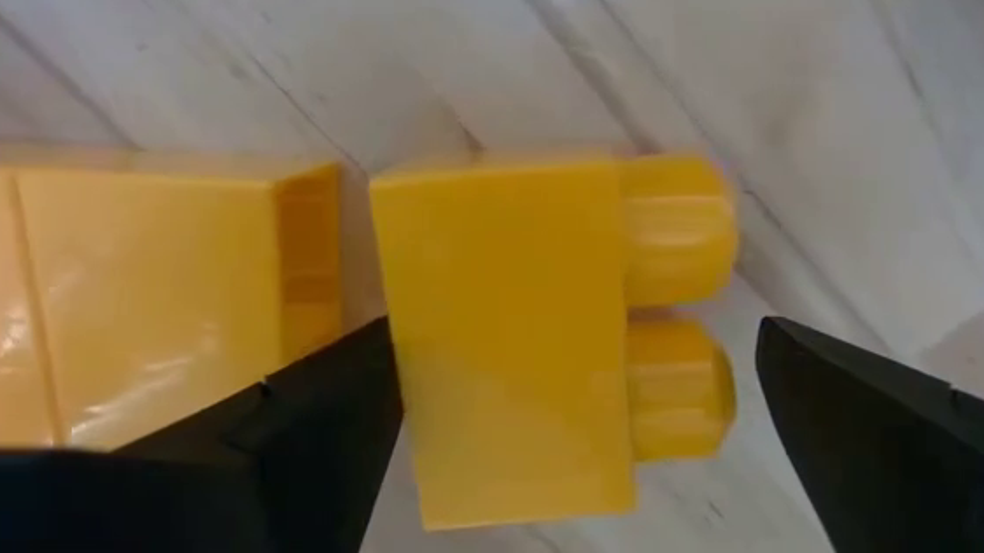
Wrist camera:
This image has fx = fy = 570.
Which direction, left or right, do you sweep the yellow block located at (181, 254) to get it closer to the gripper, as the camera sees it? -> right
Does nudging the yellow block located at (181, 254) toward the left edge of the picture mean closing in on the yellow-orange two-stud block located at (559, 389) sideways? -> no
If the robot must leave behind whichever item appears nearer the top of the photo, which of the yellow-orange two-stud block located at (559, 389) or the yellow block located at (181, 254) does it take? -> the yellow-orange two-stud block
